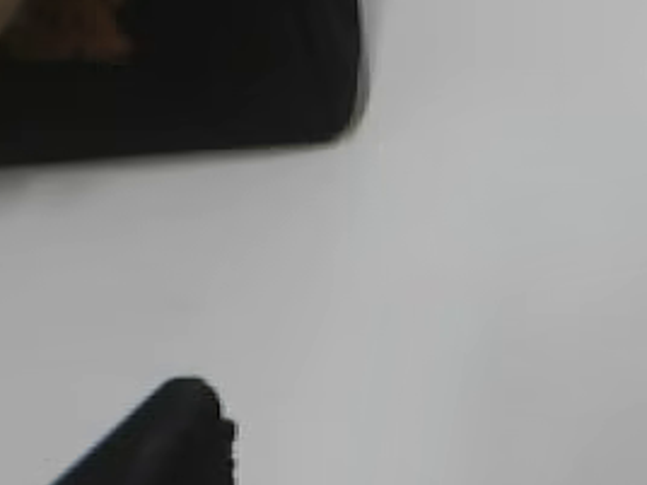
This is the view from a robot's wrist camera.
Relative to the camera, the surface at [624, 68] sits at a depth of 410 millimeters.
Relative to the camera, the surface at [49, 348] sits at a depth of 386 millimeters.
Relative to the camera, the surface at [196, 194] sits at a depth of 409 millimeters.
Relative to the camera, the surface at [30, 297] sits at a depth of 397 millimeters.
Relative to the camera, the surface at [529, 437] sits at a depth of 344 millimeters.
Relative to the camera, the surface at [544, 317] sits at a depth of 364 millimeters.
